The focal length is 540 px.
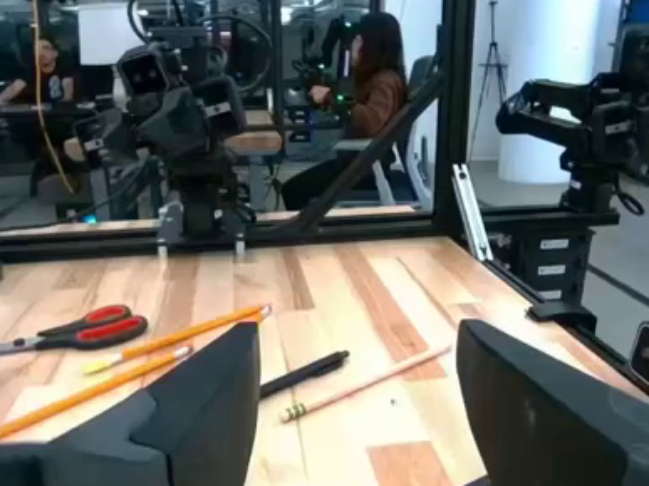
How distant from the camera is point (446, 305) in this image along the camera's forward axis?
596 mm

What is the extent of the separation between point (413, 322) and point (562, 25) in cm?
409.0

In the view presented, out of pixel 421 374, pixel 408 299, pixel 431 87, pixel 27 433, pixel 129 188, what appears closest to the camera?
pixel 27 433

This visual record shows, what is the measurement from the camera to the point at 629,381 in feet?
1.474

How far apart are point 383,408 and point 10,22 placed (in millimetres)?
4408

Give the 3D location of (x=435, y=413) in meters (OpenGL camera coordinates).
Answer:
(0.084, -0.130, -0.414)

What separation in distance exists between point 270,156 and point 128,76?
160.0 centimetres

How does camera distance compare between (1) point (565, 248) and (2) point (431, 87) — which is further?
(1) point (565, 248)

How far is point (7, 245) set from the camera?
29.63 inches

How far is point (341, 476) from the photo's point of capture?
0.349 m

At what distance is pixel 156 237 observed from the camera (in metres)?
0.775

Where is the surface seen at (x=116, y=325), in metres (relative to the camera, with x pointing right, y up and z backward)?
(-0.203, -0.081, -0.523)

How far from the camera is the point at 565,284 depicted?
0.873m

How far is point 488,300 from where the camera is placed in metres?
0.605

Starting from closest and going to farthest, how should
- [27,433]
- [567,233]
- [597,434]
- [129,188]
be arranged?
[597,434] < [27,433] < [567,233] < [129,188]

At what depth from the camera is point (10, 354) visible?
0.496 m

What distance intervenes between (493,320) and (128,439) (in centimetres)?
53.9

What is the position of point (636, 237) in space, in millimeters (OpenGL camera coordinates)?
(2056, 37, -3601)

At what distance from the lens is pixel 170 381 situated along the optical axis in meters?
0.077

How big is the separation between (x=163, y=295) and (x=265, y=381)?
0.744 ft

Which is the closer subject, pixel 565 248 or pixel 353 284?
pixel 353 284

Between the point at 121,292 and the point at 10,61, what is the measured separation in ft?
13.138
